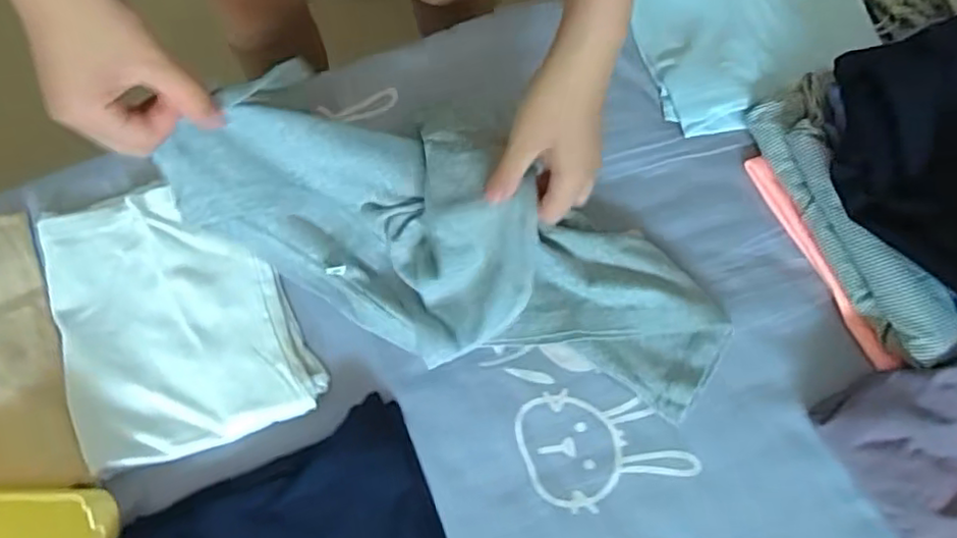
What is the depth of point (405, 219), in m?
0.421
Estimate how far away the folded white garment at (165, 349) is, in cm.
50.7
